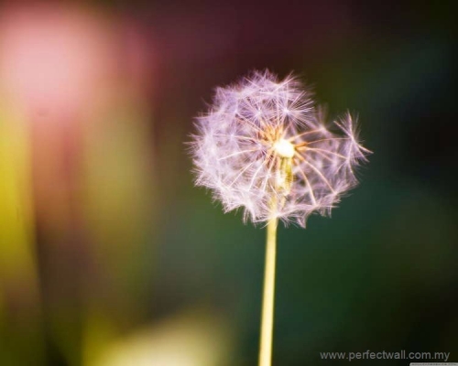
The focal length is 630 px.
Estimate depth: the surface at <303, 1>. 16.1 centimeters
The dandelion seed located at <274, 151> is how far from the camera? 15.4 centimeters
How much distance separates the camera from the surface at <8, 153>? 16.3 centimeters
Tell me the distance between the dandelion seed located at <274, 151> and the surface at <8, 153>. 6.8 centimeters
